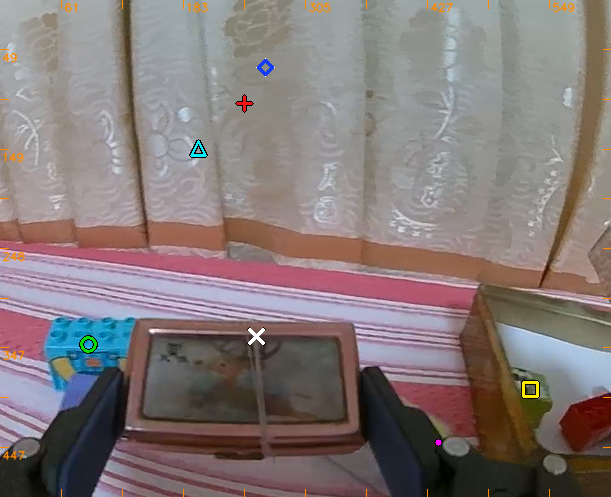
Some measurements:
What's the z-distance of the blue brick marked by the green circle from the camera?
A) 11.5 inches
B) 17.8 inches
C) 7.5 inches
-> C)
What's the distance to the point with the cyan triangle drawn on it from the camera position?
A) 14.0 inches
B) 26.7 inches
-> A)
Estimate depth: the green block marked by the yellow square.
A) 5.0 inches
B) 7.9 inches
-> B)
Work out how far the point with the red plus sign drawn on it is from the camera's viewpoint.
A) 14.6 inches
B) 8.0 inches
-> A)
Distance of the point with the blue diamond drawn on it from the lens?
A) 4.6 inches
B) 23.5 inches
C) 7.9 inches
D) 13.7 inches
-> D)
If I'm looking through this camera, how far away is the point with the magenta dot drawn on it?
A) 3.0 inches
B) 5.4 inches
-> A)
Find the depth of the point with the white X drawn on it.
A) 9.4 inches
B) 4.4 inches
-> B)
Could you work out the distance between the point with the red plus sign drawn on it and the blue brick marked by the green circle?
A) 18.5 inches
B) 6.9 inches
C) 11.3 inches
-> C)
